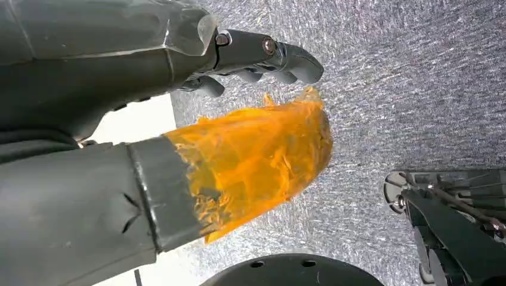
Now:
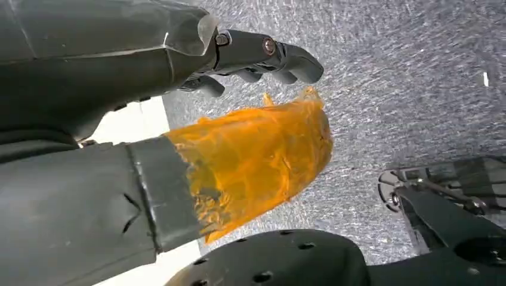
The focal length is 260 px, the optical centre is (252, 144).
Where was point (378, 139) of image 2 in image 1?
[390, 138]
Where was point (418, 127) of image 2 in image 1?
[434, 131]
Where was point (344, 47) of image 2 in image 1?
[366, 37]
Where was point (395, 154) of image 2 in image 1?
[406, 155]
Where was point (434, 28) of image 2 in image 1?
[469, 25]
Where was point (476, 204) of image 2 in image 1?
[495, 226]
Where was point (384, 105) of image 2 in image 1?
[401, 103]
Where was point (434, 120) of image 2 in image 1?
[453, 125]
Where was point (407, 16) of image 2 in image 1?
[441, 10]
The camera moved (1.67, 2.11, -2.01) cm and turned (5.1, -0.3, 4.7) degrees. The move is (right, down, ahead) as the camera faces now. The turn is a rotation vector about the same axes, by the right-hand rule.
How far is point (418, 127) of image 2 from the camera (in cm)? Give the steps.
Match in image 1: (434, 131)
Lens distortion: small
Without the rotation = (434, 131) rotated by (-5.1, 0.3, -4.7) degrees = (435, 139)
Disparity in x = 435 - 418 = 17 px
Pixels from centre = 435 - 252 = 183 px
Depth = (focal length * move right - pixels from centre * move ahead) / disparity = (260 * 1.67 - 183 * (-2.01)) / 17 = (434.2 - (-367.83)) / 17 = 802.03 / 17 = 47.2 cm
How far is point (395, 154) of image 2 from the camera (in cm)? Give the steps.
Match in image 1: (406, 155)
Lens distortion: small
Without the rotation = (406, 155) rotated by (-5.1, 0.3, -4.7) degrees = (410, 165)
Disparity in x = 410 - 395 = 15 px
Pixels from centre = 410 - 252 = 158 px
Depth = (focal length * move right - pixels from centre * move ahead) / disparity = (260 * 1.67 - 158 * (-2.01)) / 15 = (434.2 - (-317.58)) / 15 = 751.78 / 15 = 50.1 cm
